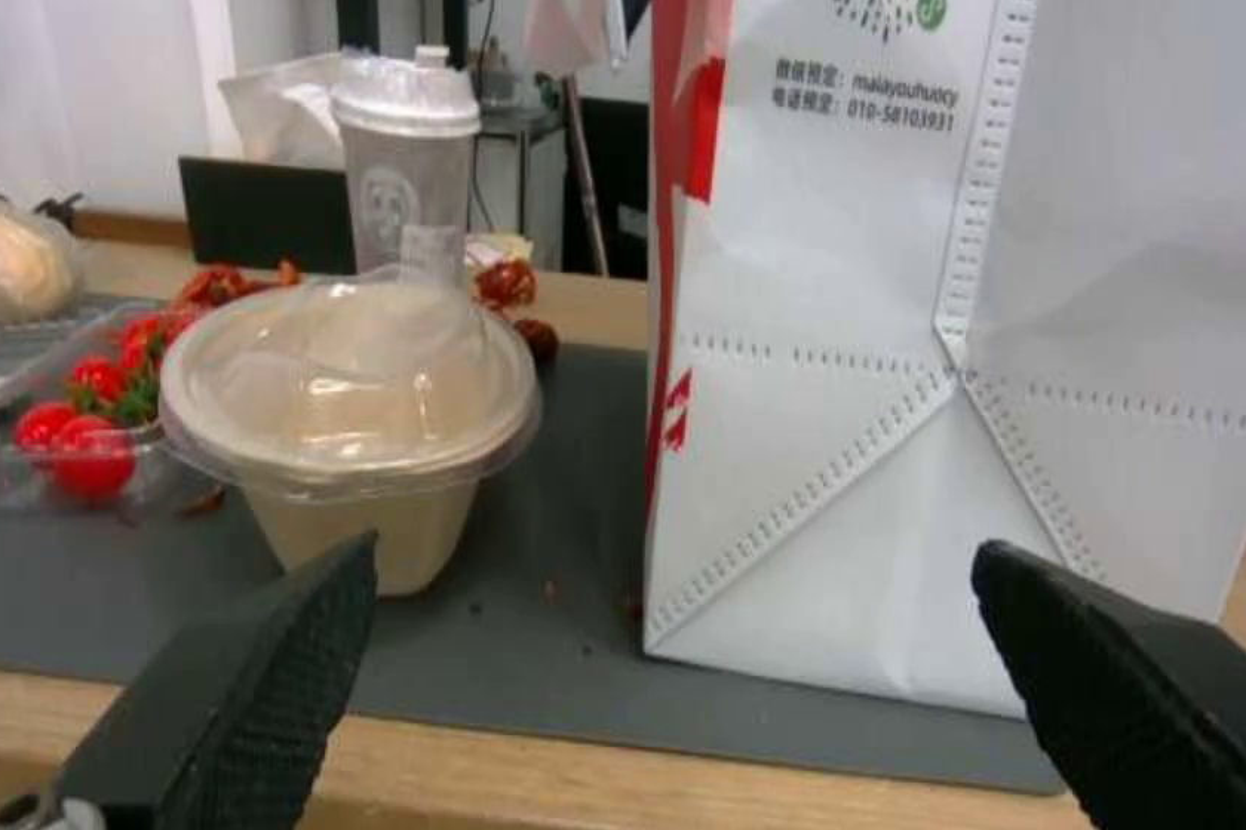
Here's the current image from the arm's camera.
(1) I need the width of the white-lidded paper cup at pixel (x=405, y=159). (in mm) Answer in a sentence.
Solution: From the image, the width of the white-lidded paper cup at pixel (x=405, y=159) is estimated at 76 mm.
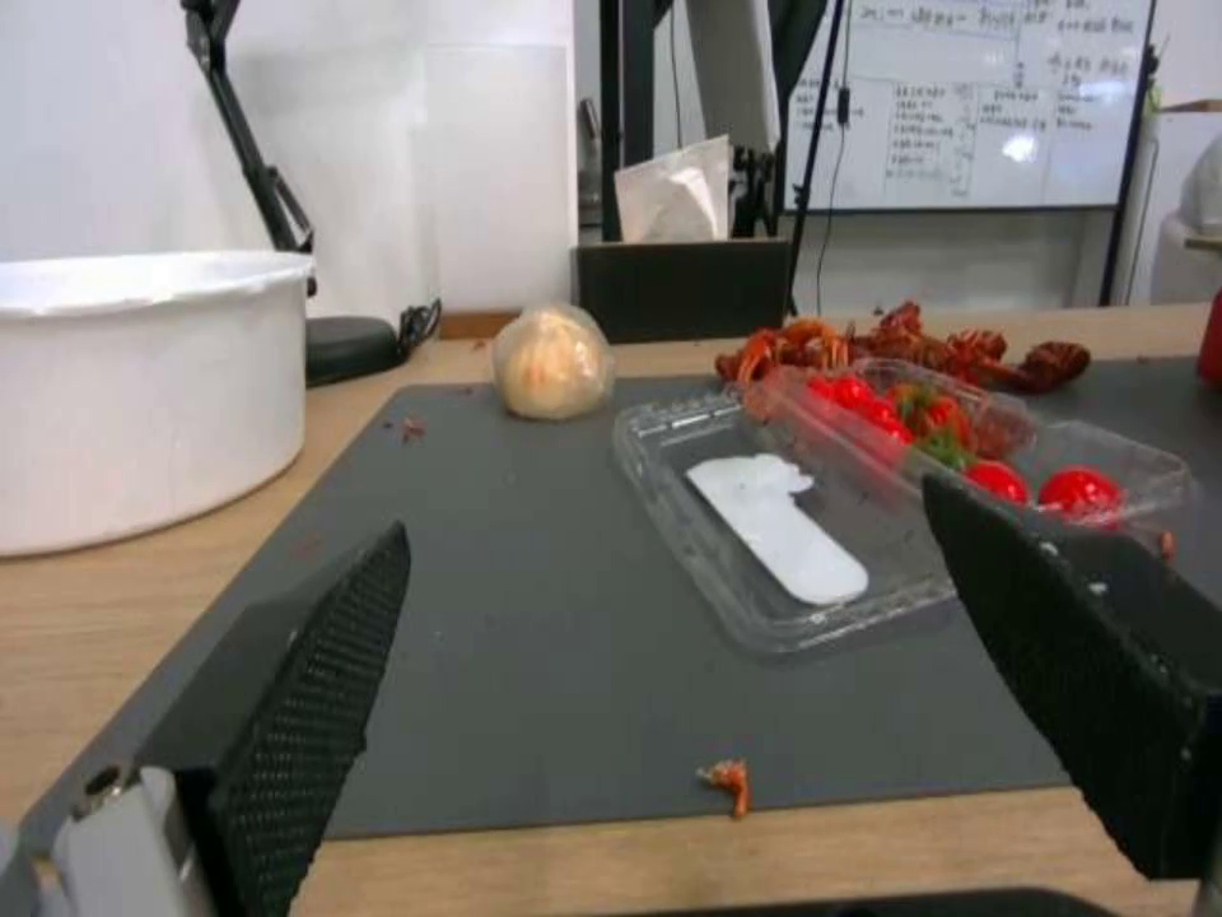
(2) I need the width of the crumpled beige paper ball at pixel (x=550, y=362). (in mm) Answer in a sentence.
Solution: From the image, the width of the crumpled beige paper ball at pixel (x=550, y=362) is estimated at 88 mm.
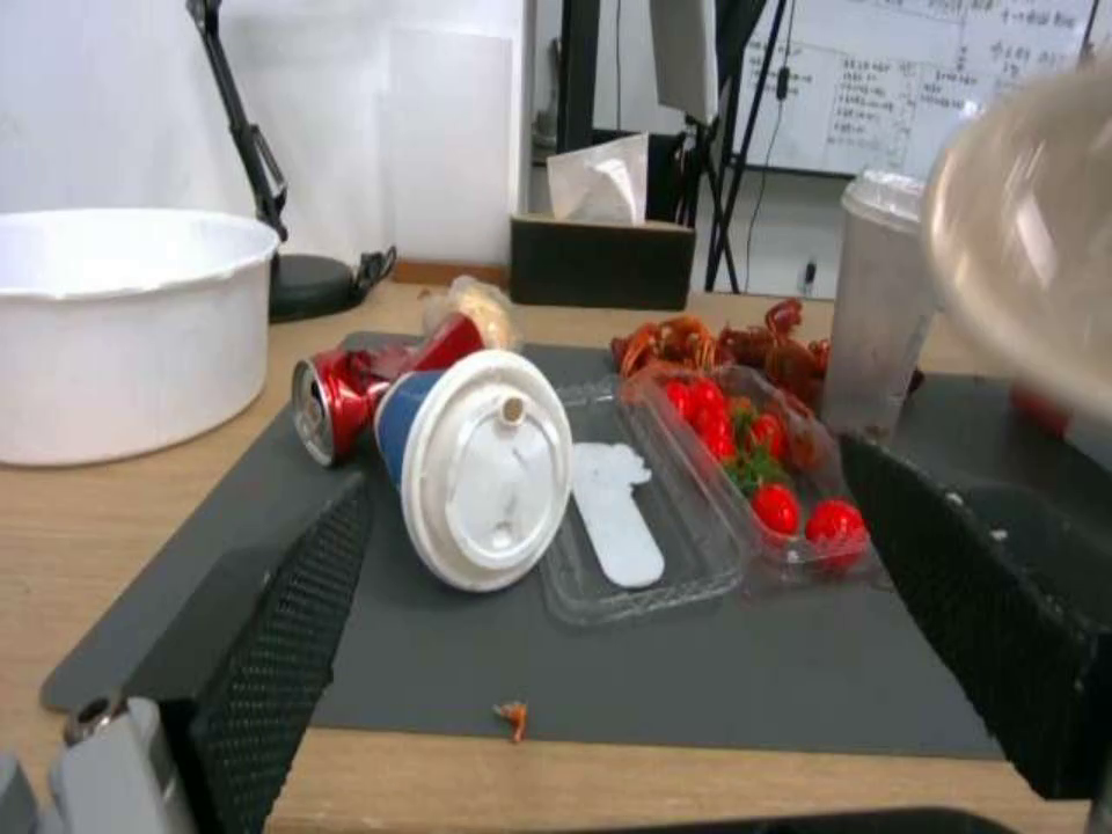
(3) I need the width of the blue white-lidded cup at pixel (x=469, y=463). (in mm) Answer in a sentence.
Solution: From the image, the width of the blue white-lidded cup at pixel (x=469, y=463) is estimated at 89 mm.
